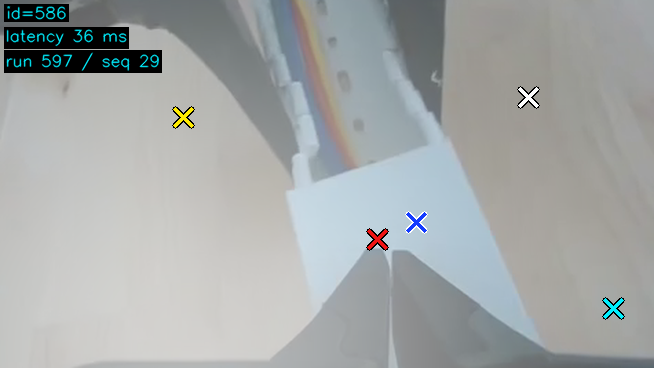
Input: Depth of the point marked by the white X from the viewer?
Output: Approximately 183 millimetres
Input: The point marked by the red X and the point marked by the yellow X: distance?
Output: Approximately 132 millimetres
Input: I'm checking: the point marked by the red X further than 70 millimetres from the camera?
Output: Yes
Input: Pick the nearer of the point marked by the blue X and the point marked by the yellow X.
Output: The point marked by the blue X
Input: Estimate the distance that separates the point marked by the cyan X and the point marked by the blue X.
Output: Approximately 73 millimetres
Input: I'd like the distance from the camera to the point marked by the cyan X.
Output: Approximately 144 millimetres
